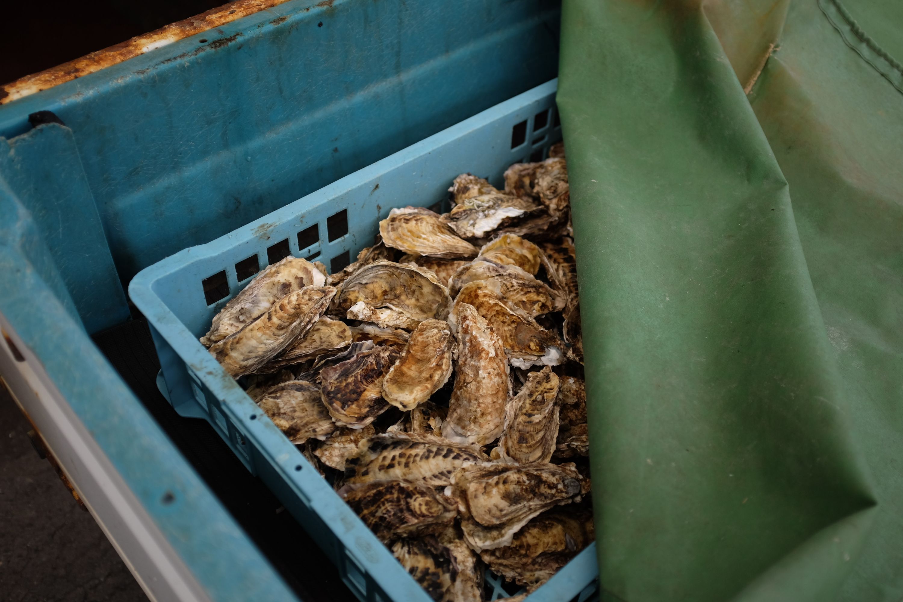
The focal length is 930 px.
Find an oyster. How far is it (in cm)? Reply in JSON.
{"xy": [410, 459], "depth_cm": 75.1}
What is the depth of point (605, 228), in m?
0.77
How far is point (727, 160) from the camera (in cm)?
82.3
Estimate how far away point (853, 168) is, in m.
0.88
